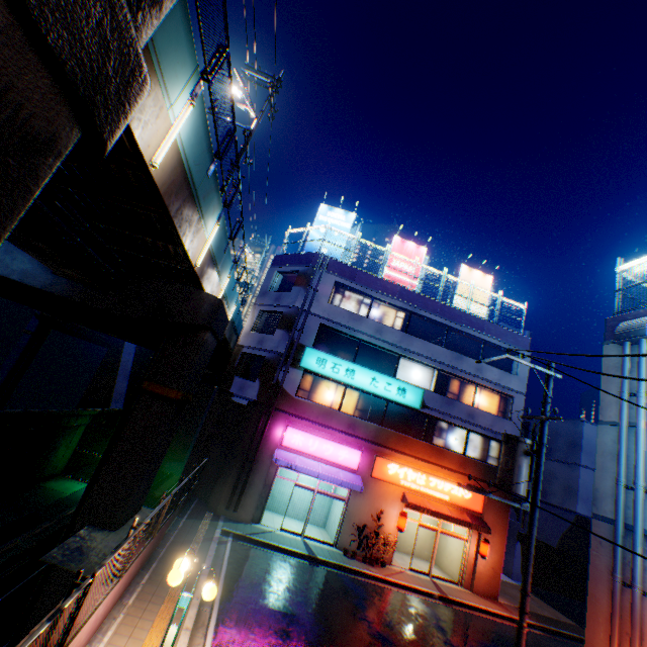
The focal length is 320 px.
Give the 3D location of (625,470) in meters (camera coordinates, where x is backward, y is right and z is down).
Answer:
(-9.96, 9.29, 4.53)

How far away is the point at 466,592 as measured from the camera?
1731 cm

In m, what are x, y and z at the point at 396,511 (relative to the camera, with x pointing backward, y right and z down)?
(-18.31, 4.15, 10.62)

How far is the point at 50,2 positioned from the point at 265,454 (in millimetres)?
17630

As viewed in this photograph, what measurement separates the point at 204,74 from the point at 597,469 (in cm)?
1619

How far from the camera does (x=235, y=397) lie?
1916 centimetres

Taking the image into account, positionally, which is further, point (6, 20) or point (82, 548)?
point (82, 548)

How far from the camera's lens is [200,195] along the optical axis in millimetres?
9719

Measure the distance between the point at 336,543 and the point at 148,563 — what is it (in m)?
10.5

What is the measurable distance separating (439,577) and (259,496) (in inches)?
438

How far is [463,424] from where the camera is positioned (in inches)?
789

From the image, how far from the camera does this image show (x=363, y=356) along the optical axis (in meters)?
20.6

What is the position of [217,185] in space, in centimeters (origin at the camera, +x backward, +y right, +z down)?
(-1077, -352, -459)

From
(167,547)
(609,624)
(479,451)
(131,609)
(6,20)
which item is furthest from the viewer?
(479,451)

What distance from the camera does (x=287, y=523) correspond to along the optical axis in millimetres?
18594

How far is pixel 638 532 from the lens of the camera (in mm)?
8852

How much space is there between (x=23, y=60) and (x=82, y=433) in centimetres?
3736

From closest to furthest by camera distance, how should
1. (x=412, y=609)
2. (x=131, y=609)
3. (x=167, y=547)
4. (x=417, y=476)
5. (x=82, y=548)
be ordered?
1. (x=131, y=609)
2. (x=82, y=548)
3. (x=167, y=547)
4. (x=412, y=609)
5. (x=417, y=476)

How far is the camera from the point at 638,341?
10609 mm

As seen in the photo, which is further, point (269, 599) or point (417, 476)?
point (417, 476)

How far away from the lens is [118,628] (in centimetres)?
733

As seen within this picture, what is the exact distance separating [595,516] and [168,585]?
13.3 m
